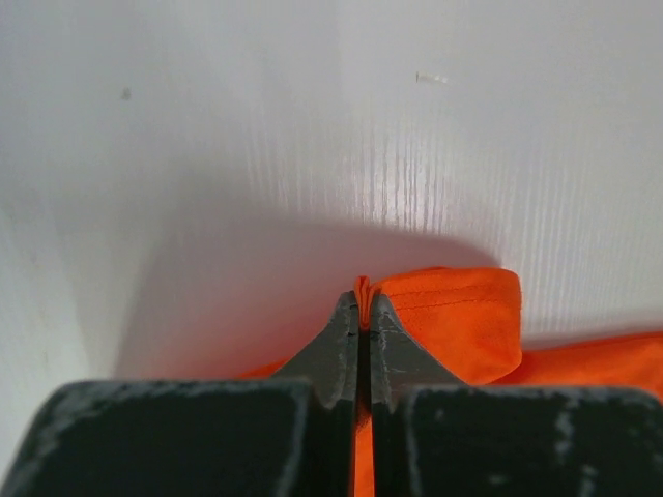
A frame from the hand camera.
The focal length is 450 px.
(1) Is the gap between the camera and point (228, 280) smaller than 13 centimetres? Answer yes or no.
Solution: No.
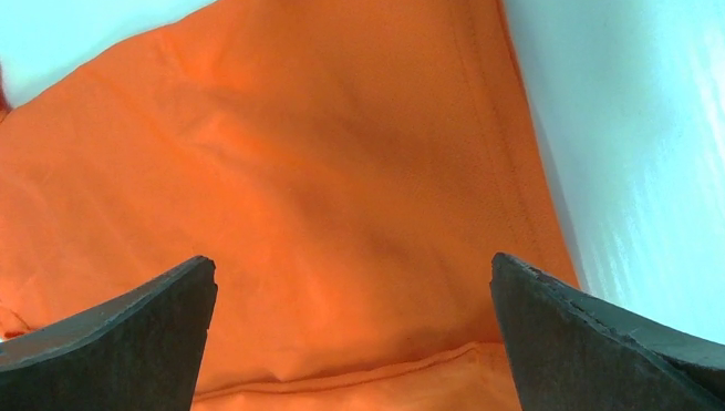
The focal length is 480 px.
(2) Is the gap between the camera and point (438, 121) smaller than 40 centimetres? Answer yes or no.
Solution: Yes.
